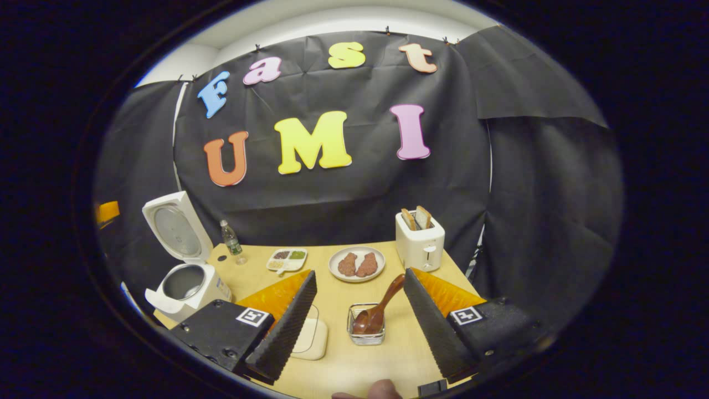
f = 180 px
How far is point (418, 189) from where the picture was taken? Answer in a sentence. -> Along the camera's viewing axis, point (418, 189) is 33.5 in out.
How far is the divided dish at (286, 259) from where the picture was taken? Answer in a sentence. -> Along the camera's viewing axis, the divided dish at (286, 259) is 26.8 in out.
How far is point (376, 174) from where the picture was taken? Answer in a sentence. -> Along the camera's viewing axis, point (376, 174) is 32.8 in out.
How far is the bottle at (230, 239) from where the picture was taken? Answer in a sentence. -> Along the camera's viewing axis, the bottle at (230, 239) is 23.5 in out.
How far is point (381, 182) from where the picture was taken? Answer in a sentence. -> Along the camera's viewing axis, point (381, 182) is 33.2 in out.
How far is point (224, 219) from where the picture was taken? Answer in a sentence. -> Along the camera's viewing axis, point (224, 219) is 33.4 in out.
